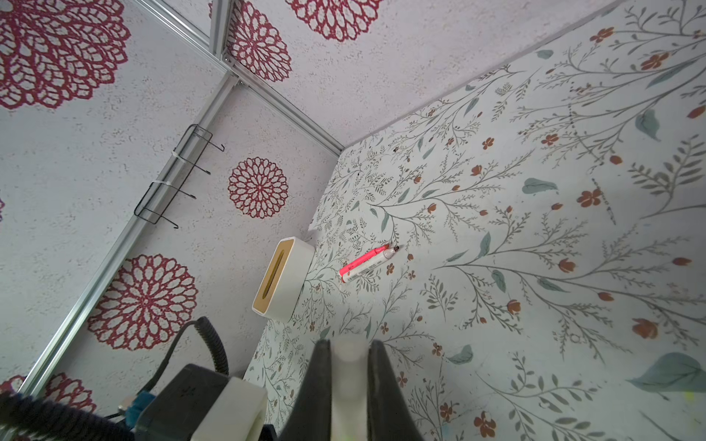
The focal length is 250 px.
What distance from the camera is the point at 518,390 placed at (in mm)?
195

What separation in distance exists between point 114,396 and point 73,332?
0.168 metres

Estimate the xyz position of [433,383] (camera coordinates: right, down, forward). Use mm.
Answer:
(84, 161, 249)

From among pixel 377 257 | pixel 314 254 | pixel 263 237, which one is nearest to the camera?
pixel 377 257

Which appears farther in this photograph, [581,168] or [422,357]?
[422,357]

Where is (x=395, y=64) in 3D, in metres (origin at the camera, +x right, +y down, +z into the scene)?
(0.091, -0.287, 0.503)

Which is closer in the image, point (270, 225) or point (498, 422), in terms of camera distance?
point (498, 422)

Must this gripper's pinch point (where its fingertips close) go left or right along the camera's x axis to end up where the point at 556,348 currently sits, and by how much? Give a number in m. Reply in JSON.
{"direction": "right", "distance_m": 0.159}

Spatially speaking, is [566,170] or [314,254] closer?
[566,170]

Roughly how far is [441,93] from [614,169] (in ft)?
1.198

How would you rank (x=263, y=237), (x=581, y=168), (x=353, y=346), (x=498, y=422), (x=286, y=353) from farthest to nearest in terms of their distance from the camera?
1. (x=263, y=237)
2. (x=286, y=353)
3. (x=581, y=168)
4. (x=498, y=422)
5. (x=353, y=346)

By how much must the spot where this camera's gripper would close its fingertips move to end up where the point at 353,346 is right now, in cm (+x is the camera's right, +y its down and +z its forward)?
(0.2, -0.6, -0.6)

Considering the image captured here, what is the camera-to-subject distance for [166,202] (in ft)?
1.947

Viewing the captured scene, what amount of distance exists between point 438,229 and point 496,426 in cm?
19.5

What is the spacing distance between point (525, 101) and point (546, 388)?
298mm

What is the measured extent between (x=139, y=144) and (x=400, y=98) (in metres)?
0.628

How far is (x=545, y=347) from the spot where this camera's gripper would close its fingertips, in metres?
0.190

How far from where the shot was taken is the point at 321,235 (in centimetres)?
62.5

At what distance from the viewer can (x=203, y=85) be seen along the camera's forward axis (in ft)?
2.173

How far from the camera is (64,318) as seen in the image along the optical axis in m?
0.512

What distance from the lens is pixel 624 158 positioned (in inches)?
8.16

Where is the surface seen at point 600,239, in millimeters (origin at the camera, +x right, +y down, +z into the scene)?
(200, 19, 197)

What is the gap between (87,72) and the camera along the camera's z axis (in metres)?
0.544

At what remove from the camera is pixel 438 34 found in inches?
16.68

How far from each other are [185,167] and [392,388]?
71.0 centimetres

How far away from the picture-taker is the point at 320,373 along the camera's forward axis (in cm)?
7.4

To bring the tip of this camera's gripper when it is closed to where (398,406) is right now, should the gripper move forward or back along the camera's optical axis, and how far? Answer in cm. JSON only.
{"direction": "back", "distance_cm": 3.1}
